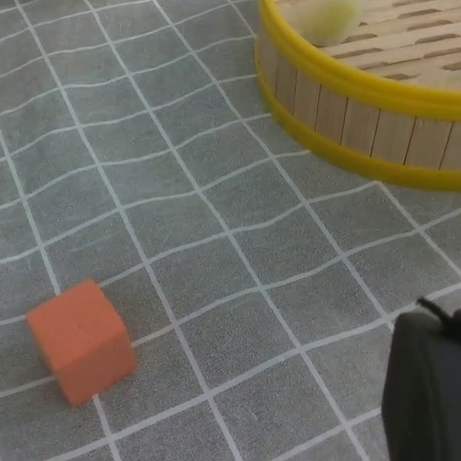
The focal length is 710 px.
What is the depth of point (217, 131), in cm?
44.6
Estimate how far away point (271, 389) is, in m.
0.327
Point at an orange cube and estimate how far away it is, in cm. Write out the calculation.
Pixel: (75, 322)
Edges: (57, 296), (109, 386)
Span in pixels = √((109 − 57)² + (386 − 296)²) = 104 px
Physical span ≈ 4.8 cm
Depth = focal length × physical span ÷ span in pixels = 710 × 4.8 ÷ 104 = 32.8 cm
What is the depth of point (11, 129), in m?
0.462
